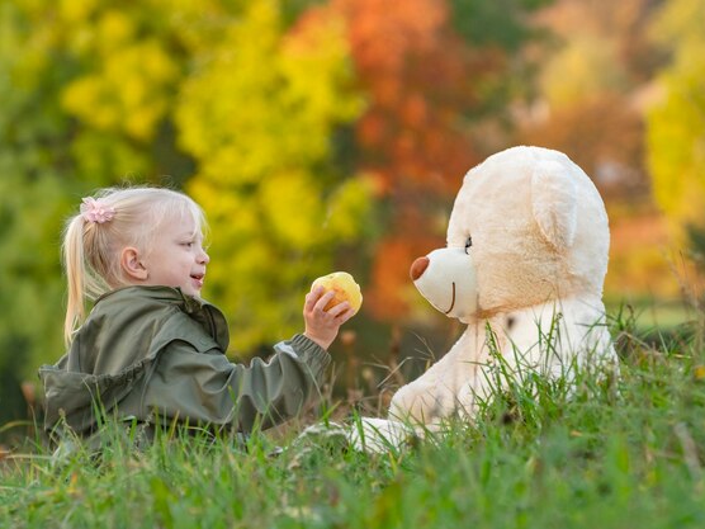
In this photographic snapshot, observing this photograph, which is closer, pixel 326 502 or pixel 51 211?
pixel 326 502

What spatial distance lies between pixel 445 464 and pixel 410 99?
21303 millimetres

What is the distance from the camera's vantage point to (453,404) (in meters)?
4.23

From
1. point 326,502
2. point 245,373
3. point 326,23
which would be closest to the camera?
point 326,502

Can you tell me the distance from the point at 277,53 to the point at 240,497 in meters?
20.4

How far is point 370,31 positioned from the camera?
23.3 m

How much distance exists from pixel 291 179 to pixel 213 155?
1.28 m

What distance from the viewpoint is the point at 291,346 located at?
13.3ft

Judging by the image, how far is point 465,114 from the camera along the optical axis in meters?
27.4

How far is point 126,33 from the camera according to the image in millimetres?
23111

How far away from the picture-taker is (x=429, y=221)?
24.2 meters

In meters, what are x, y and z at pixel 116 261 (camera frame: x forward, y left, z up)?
(4.49, 0.75, 0.01)

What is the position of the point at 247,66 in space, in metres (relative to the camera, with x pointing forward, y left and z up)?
(22.36, 1.66, 3.14)

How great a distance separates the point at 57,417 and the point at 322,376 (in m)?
0.82

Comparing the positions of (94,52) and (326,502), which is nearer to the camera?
(326,502)

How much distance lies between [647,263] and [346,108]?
1555 centimetres

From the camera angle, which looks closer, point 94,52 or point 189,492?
point 189,492

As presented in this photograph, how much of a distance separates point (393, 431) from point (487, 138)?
3120cm

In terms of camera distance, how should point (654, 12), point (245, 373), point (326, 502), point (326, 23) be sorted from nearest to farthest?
1. point (326, 502)
2. point (245, 373)
3. point (326, 23)
4. point (654, 12)

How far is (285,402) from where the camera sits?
402cm

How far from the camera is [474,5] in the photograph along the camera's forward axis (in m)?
27.2

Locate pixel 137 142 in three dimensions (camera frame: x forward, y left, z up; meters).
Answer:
(24.21, 3.70, 2.09)

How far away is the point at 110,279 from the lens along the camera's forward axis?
14.8 feet
